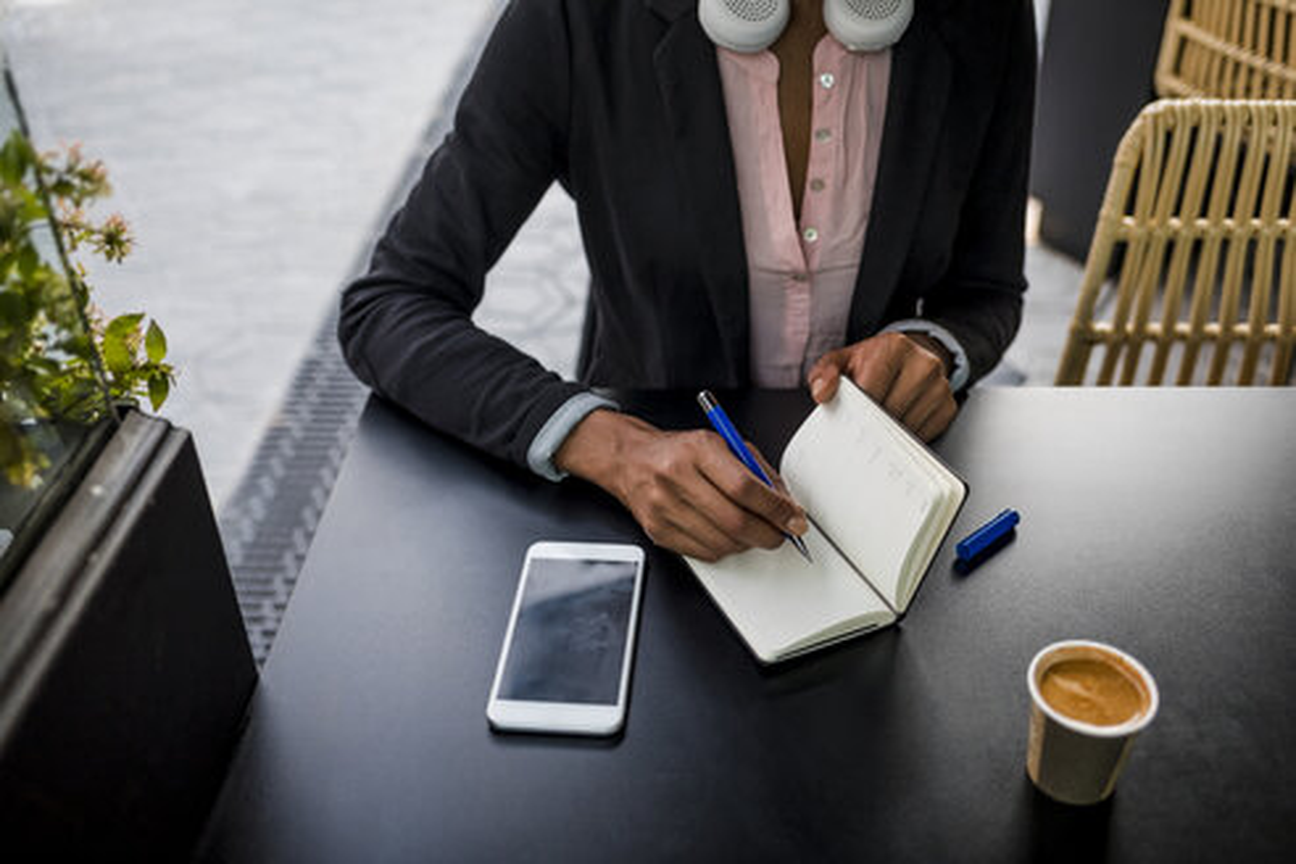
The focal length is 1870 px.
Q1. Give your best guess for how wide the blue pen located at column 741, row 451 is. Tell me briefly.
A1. 9 mm wide.

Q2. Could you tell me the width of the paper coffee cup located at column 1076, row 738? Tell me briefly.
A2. Somewhere near 57 mm.

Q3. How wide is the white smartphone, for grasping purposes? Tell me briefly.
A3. About 71 mm.

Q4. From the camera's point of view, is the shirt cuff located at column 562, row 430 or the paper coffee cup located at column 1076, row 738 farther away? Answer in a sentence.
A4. The shirt cuff is further away.

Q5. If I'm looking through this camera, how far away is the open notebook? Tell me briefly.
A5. Roughly 1087 mm.

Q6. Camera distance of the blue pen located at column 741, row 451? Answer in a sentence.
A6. It's about 1127 mm away.

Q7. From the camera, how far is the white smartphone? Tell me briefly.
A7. Somewhere near 1054 mm.

